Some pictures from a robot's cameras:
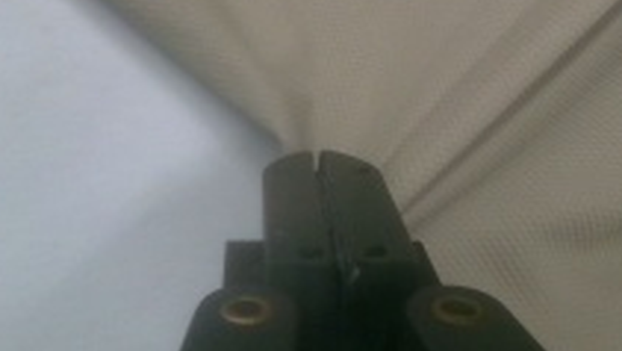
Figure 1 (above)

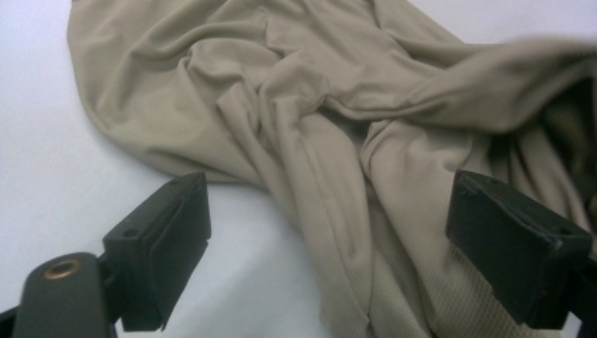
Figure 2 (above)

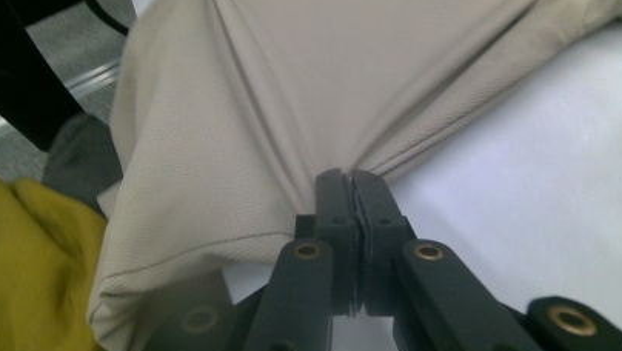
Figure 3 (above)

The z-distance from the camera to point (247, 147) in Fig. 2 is 159 millimetres.
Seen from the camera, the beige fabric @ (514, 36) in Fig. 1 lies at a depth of 127 millimetres.
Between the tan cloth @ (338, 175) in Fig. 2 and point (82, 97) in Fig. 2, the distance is 155 millimetres.
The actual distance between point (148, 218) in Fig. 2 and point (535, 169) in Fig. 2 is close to 192 millimetres.
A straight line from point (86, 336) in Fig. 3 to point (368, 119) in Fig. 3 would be 167 millimetres long.
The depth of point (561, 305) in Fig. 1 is 116 millimetres.
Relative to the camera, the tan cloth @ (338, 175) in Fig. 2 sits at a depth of 148 millimetres.
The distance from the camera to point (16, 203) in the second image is 142 millimetres.
